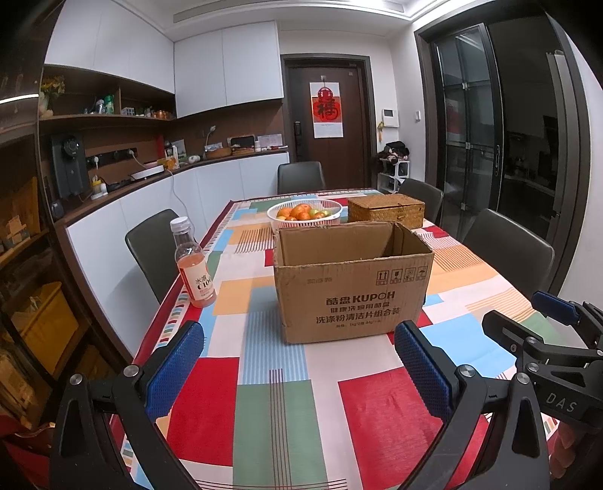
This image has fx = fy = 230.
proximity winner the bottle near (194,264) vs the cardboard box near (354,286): The cardboard box.
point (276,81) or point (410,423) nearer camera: Point (410,423).
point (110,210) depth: 811 mm.
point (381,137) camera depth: 2205 mm.
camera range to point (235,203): 1258 mm.
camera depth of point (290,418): 251 mm.
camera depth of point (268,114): 2008 mm.
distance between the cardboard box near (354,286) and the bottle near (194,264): 312 mm.
